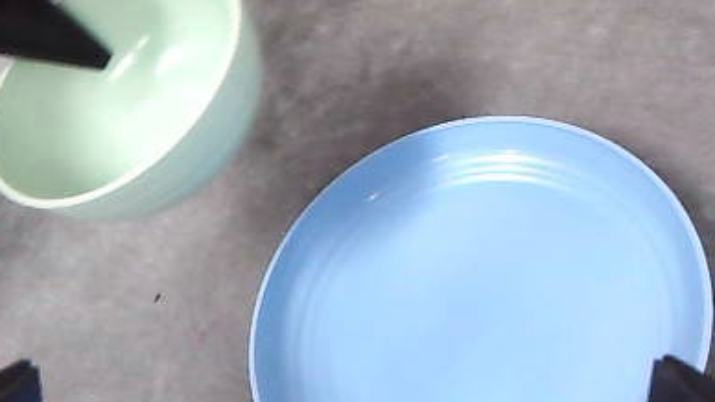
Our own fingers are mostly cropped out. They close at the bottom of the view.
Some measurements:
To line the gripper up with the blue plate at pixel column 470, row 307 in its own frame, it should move 56 millimetres right and 113 millimetres down.
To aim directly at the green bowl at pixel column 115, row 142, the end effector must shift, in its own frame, down.
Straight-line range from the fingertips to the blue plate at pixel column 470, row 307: 256 millimetres.
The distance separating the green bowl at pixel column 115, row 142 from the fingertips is 327 millimetres.
